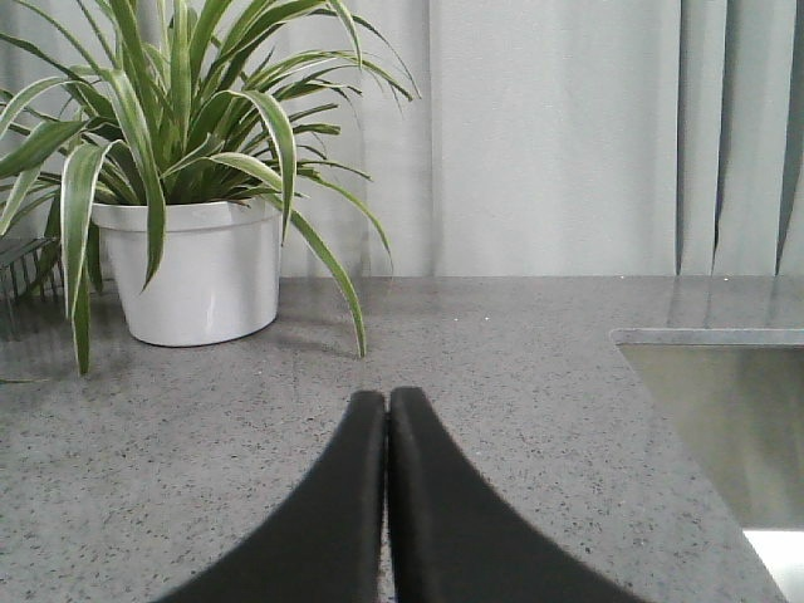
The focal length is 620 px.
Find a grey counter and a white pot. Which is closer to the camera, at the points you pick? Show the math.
Grey counter: pixel (501, 377), depth ≈ 48.3 cm
White pot: pixel (189, 269), depth ≈ 53.4 cm
Comparison: 48.3 < 53.4
Answer: grey counter
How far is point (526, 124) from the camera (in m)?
0.705
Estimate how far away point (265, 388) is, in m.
0.475
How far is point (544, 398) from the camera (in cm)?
44.7
